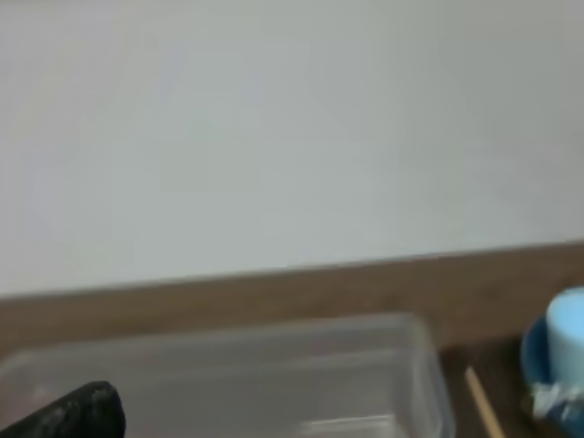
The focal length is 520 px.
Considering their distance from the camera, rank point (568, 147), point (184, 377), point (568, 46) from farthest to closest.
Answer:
point (568, 147) → point (568, 46) → point (184, 377)

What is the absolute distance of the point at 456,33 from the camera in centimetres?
56.4

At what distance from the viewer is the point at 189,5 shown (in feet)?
1.884

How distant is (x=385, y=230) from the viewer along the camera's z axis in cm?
66.6

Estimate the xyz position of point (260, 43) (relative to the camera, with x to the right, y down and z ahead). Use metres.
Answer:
(-0.033, -0.195, 0.584)

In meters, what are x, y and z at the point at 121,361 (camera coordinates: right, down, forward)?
(-0.130, 0.110, 0.418)

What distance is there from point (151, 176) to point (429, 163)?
34.1 centimetres

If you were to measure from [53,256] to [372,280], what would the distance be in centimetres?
41.0

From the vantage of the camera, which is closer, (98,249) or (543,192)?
(543,192)

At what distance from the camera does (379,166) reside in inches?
24.85

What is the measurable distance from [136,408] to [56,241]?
334mm

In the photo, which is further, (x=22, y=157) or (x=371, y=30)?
(x=22, y=157)

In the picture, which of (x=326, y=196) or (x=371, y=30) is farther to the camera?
(x=326, y=196)

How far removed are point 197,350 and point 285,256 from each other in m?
0.289

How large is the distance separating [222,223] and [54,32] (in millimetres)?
278

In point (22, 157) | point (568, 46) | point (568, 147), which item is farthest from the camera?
point (22, 157)

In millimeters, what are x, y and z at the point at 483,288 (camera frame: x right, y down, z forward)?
(227, 83, 585)

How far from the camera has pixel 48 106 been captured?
2.057 ft

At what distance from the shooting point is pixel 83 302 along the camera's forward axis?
0.688 m

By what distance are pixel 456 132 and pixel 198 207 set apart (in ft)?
1.094

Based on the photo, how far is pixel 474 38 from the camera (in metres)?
0.565

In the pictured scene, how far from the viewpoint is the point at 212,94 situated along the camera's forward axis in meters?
0.609

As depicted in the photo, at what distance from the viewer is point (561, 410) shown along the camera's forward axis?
0.328 m
